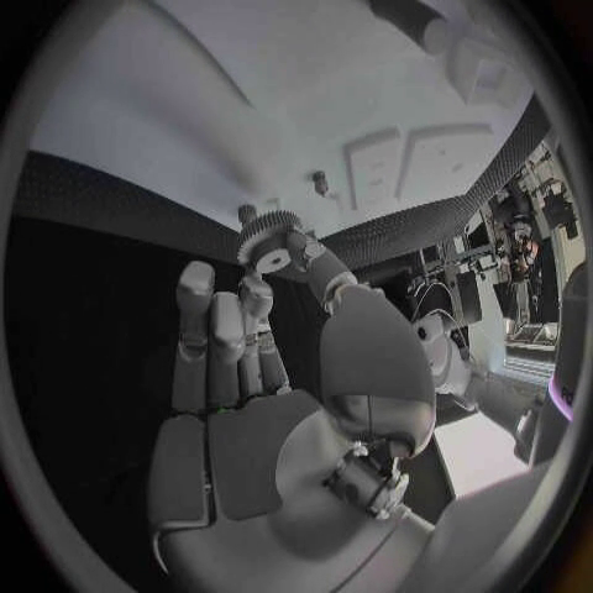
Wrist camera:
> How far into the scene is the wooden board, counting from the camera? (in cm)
This image doesn't seem to have a wooden board in it.
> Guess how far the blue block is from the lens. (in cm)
I can't see the blue block here.
